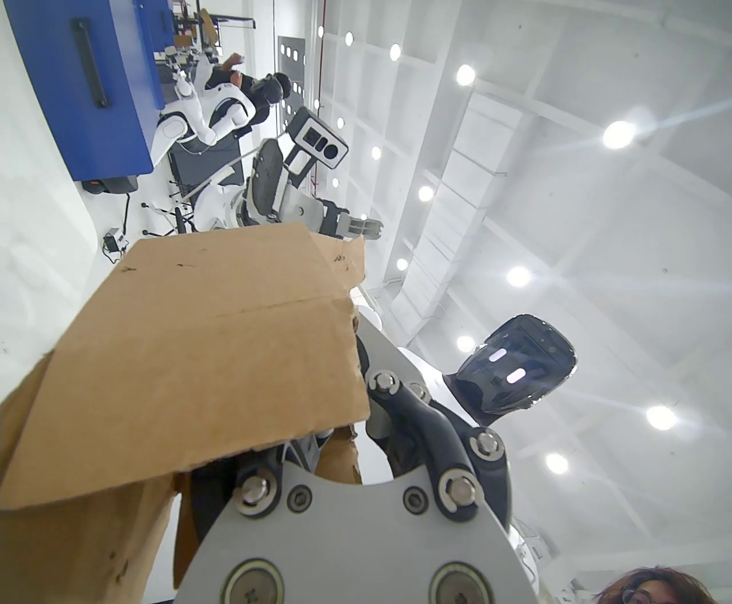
Between point [178, 176] and point [447, 123], the nearer to the camera turns out to be point [178, 176].
Between point [530, 143] and point [603, 187], the nearer to the camera turns out to be point [603, 187].
Between point [584, 440] and point [401, 254], the nearer to the camera turns out to be point [584, 440].
Along the camera's viewing axis, point [625, 344] is 4.06 metres out.
The 3D distance between point [447, 123] and point [584, 440] comes to 6.73 metres.
